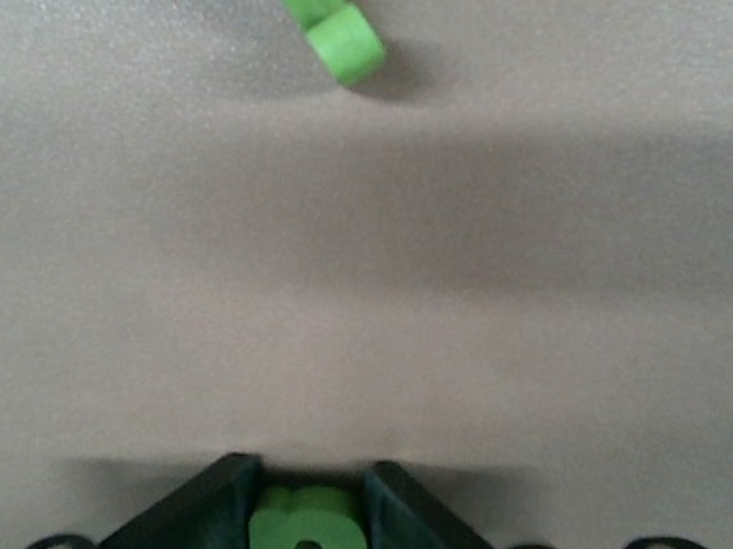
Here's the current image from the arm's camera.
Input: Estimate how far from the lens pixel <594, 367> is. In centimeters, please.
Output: around 14.4 cm
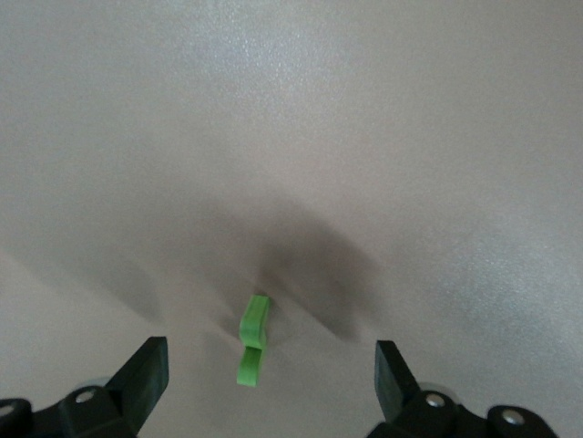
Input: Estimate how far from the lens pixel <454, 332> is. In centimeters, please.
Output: around 16.4 cm
